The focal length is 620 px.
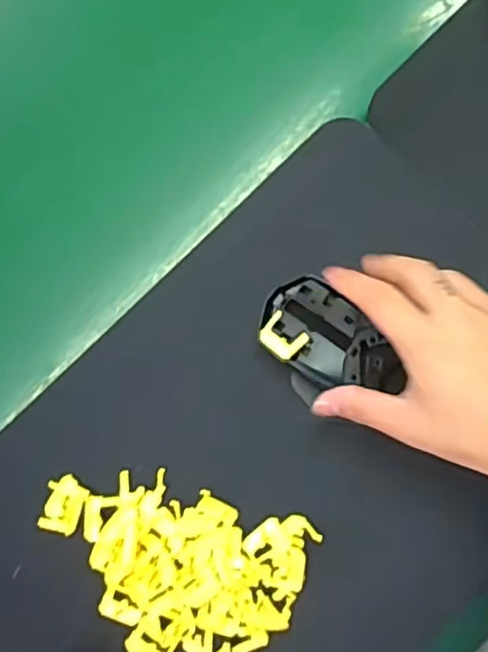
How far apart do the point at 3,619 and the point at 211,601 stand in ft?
0.456

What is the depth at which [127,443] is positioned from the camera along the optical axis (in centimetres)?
45.2

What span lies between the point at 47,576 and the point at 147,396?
0.138 meters

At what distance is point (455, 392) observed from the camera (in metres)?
0.323

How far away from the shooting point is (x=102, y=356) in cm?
43.7

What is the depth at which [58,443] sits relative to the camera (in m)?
0.433

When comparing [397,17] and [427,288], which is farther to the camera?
[397,17]

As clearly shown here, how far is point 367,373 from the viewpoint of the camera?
15.59 inches

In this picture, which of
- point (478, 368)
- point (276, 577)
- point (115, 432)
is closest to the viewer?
point (478, 368)

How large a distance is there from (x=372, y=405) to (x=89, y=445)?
0.206m

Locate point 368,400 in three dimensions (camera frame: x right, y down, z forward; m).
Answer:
(0.071, 0.042, 0.359)

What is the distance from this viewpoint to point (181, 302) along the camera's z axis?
0.447m

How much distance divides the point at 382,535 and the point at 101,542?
0.664ft

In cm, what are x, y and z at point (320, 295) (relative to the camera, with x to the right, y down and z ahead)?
(5.1, -2.1, 41.5)

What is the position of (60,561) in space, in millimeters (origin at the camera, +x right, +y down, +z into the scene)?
(-128, 164, 436)

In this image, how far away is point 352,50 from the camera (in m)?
0.757

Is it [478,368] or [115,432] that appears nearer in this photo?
[478,368]

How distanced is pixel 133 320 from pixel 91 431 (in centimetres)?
8.4

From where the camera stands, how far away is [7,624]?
41.6 centimetres

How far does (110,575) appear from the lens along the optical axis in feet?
1.354

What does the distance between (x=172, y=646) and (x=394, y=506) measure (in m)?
0.183

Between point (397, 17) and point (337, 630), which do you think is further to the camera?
point (397, 17)

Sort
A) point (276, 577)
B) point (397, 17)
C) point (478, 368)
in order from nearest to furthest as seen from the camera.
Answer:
point (478, 368) → point (276, 577) → point (397, 17)
